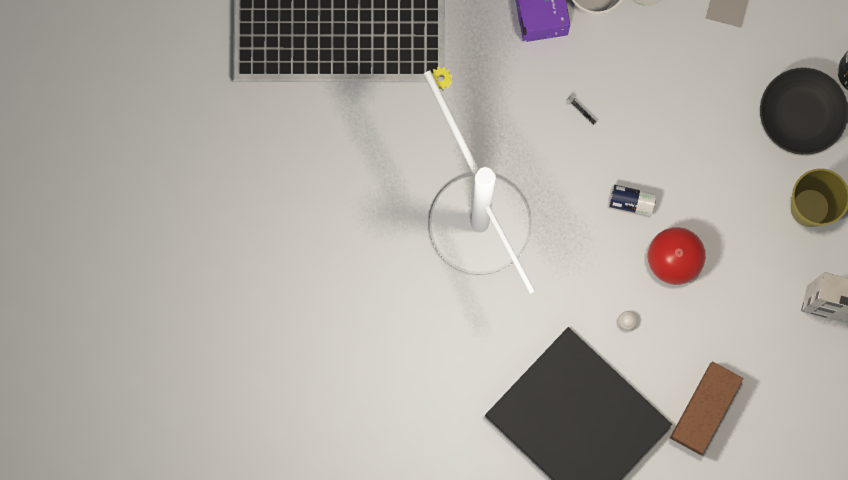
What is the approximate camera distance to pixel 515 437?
3.618 meters

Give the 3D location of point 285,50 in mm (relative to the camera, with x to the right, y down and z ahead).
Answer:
(-197, -270, 3699)

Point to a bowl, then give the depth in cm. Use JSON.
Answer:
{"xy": [804, 111], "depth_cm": 369.6}

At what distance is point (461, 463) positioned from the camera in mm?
3639

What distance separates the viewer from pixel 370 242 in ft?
12.073

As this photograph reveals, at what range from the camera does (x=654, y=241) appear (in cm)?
362.4

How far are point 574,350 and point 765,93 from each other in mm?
456

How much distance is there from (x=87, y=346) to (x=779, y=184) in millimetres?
1005

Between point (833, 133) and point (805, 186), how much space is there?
90mm

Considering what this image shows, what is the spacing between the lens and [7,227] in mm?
3686

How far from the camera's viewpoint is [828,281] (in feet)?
11.476

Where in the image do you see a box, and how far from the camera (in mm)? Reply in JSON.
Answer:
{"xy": [577, 415], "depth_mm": 3621}

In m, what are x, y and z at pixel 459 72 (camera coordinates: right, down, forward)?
(0.051, -0.239, 3.710)

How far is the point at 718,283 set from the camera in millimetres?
3669

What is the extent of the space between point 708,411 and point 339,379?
0.518 meters

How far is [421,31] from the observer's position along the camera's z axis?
12.143 ft
